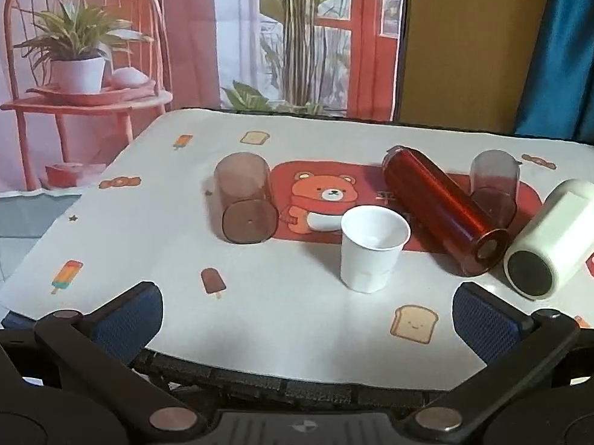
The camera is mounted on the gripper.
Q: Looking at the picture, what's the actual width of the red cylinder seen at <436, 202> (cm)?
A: It's about 6.0 centimeters across.
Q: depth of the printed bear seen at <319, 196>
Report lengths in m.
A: It's 0.578 meters away.
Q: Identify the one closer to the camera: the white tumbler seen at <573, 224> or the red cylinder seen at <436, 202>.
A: The white tumbler, by the look of it.
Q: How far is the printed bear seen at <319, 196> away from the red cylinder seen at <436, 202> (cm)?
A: Close to 15.5 centimeters.
